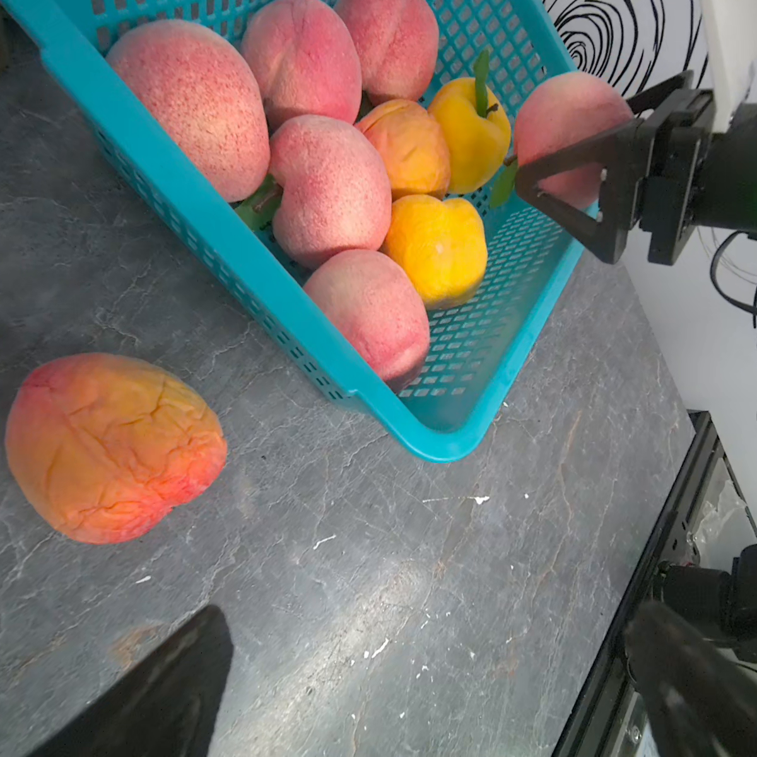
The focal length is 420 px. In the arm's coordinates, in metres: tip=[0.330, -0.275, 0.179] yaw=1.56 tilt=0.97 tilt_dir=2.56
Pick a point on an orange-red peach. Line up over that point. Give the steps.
Orange-red peach: pixel (115, 450)
Spot straight below the gripper: (230, 565)
Gap right in the picture ≈ -0.061 m
Gap up in the picture ≈ 0.044 m
Picture right, in the arm's axes = (cos(yaw), sin(yaw)) = (cos(1.56), sin(1.56)) = (0.011, 1.000)
Picture up, in the arm's axes = (-sin(yaw), cos(yaw)) = (-1.000, 0.011)
Move = gap right * picture right + gap up * picture up = -0.061 * (0.011, 1.000) + 0.044 * (-1.000, 0.011) = (-0.045, -0.061) m
Target = tip + move = (0.330, -0.275) + (-0.045, -0.061) = (0.285, -0.336) m
Length of the move = sqrt((-0.045)^2 + (-0.061)^2) = 0.076 m
Lined up before moving (within 0.02 m)? 0.076 >= 0.02, so no
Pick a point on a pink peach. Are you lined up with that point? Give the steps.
Pink peach: pixel (569, 124)
Spot straight below the gripper: (230, 565)
Gap right in the picture ≈ 0.118 m
Gap up in the picture ≈ 0.226 m
Picture right, in the arm's axes = (cos(yaw), sin(yaw)) = (cos(1.56), sin(1.56)) = (0.011, 1.000)
Picture up, in the arm's axes = (-sin(yaw), cos(yaw)) = (-1.000, 0.011)
Move = gap right * picture right + gap up * picture up = 0.118 * (0.011, 1.000) + 0.226 * (-1.000, 0.011) = (-0.225, 0.120) m
Target = tip + move = (0.330, -0.275) + (-0.225, 0.120) = (0.105, -0.155) m
Length of the move = sqrt((-0.225)^2 + 0.120^2) = 0.255 m
Lined up (within 0.02 m)? 0.255 >= 0.02, so no
